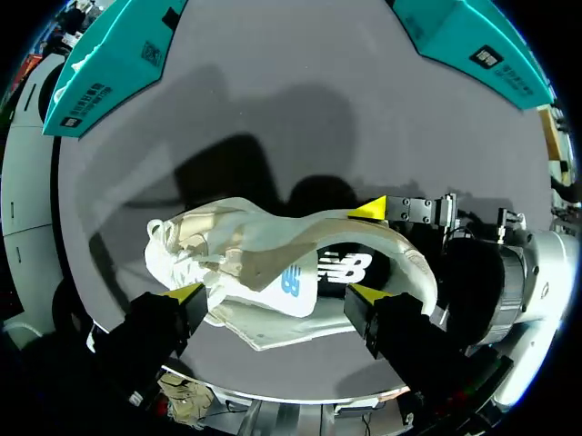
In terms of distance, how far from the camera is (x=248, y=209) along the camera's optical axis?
19.9 cm

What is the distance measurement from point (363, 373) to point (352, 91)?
1.389ft

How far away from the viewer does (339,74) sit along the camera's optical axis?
0.174m

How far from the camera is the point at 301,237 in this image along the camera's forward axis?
12.9cm

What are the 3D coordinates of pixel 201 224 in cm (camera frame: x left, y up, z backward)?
(7.6, -0.7, -16.4)

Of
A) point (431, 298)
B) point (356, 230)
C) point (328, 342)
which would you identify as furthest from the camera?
point (328, 342)

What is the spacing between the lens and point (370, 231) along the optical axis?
0.395 feet

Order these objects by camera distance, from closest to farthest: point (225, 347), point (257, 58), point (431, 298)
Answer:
point (431, 298)
point (257, 58)
point (225, 347)

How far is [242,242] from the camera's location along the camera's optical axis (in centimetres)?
13.7

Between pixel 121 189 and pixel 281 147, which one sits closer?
pixel 281 147

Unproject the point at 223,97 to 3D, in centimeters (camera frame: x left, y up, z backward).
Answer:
(7.6, 14.8, -19.6)

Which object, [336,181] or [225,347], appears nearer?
[336,181]

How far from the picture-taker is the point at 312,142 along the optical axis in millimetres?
192

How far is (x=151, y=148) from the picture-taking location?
0.720 ft

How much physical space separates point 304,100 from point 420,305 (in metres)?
0.212

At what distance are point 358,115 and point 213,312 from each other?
23.6cm

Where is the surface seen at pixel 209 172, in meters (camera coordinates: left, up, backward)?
(0.089, 0.054, -0.212)

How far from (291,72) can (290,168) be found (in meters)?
0.122

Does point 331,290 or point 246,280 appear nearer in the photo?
point 246,280

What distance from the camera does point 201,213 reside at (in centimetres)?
17.7

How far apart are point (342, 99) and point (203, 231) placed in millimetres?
200

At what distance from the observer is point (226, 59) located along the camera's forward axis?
0.186 meters

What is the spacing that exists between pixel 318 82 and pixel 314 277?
20.4cm
